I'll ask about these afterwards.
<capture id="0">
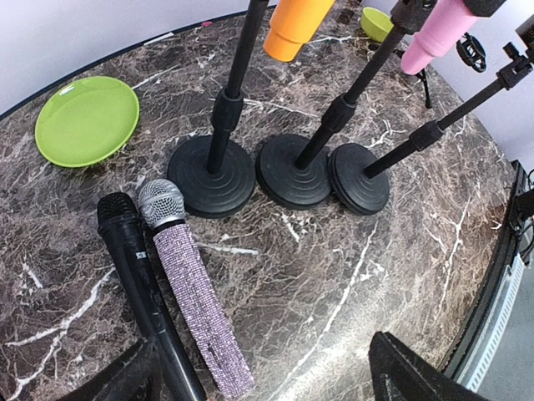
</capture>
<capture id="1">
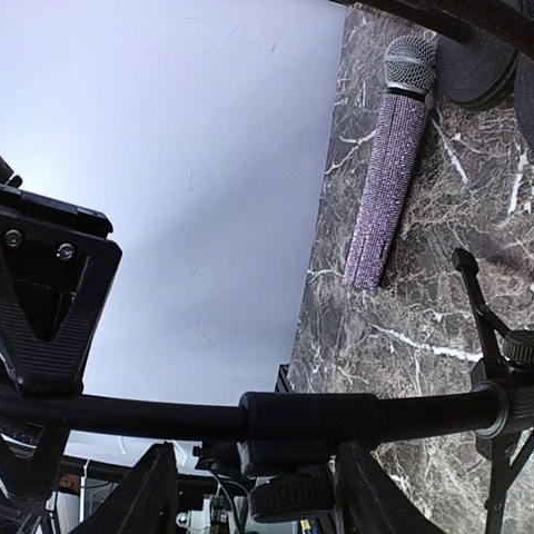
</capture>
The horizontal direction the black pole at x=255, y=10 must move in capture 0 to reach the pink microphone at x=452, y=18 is right.
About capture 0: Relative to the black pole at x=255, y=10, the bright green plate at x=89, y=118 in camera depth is farther.
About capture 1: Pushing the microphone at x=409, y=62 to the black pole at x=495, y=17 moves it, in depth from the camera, closer
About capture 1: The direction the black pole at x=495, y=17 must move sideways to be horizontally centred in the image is left.
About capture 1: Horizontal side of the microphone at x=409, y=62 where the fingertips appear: left
